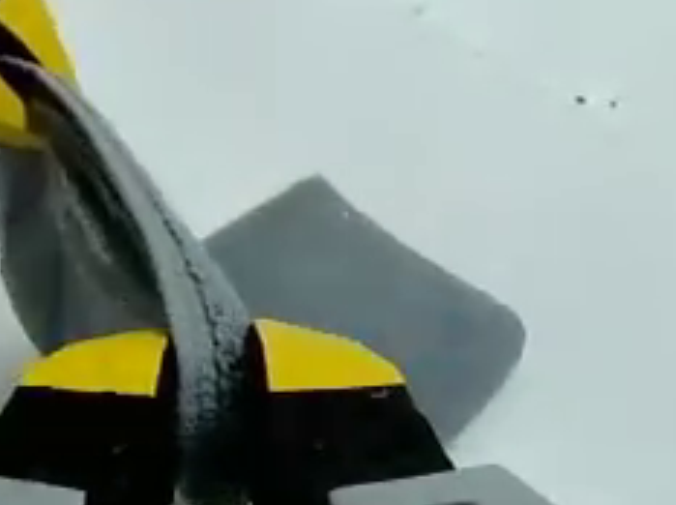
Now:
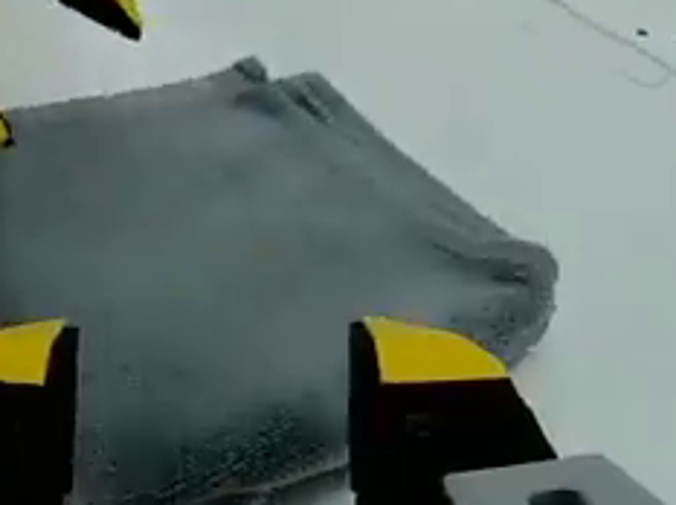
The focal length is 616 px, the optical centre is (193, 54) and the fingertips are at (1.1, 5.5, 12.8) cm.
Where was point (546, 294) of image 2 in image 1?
[515, 348]
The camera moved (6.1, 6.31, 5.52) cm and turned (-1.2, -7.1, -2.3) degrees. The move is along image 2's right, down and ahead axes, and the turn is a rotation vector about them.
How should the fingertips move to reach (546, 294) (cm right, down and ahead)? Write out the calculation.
In image 1: (515, 348)
Lens distortion: too large to triangulate
Depth ≈ 17.3 cm
Right of the camera ≈ 12.0 cm
Down from the camera ≈ 8.2 cm
Offset = (right, down, depth) - fingertips = (12.0, 8.2, 17.3) - (1.1, 5.5, 12.8) = (10.9, 2.7, 4.5) cm
Between the fingers? no
